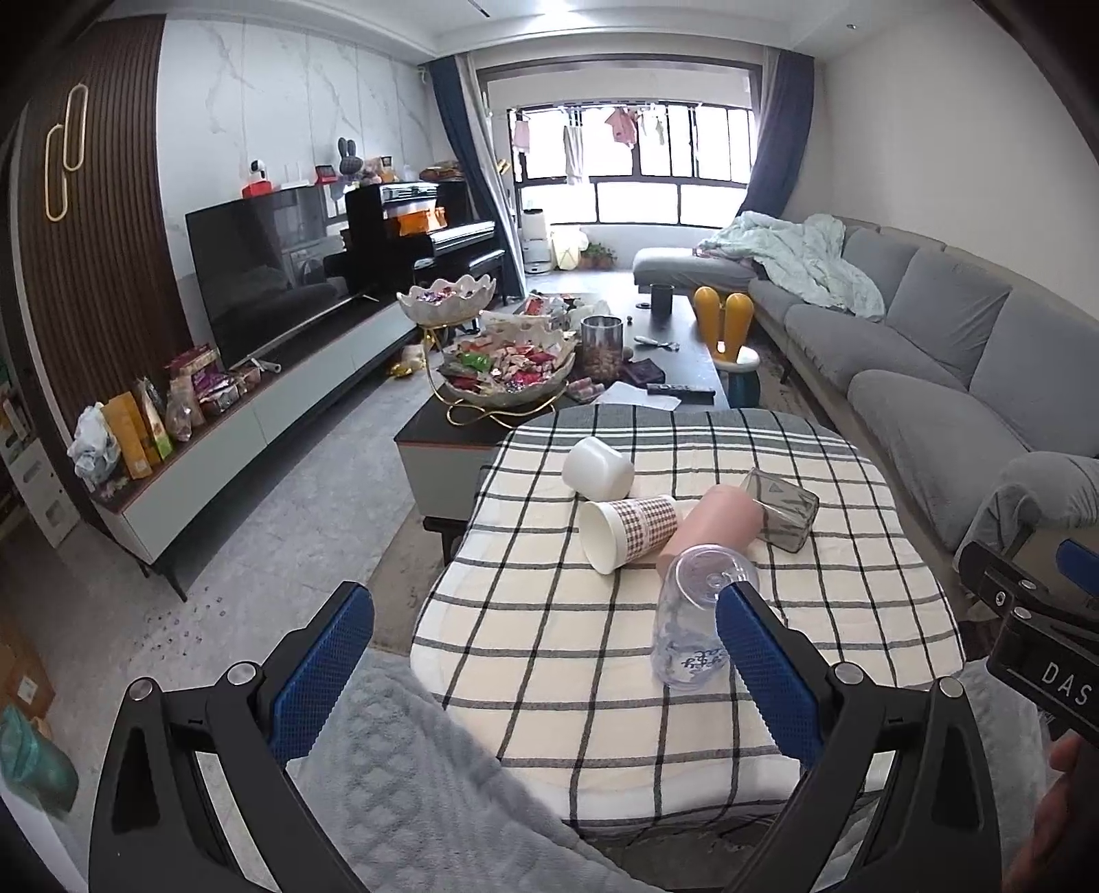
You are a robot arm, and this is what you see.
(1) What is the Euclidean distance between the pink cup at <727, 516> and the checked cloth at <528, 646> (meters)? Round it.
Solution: approx 0.22 m
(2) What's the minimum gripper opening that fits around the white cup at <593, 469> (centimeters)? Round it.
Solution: About 8 cm across.
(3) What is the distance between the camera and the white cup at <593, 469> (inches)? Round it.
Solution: Looks like 19 in.
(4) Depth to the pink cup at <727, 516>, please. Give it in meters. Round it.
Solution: Somewhere near 0.38 m.
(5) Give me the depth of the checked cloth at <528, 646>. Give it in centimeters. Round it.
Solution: I'd say 35 cm.
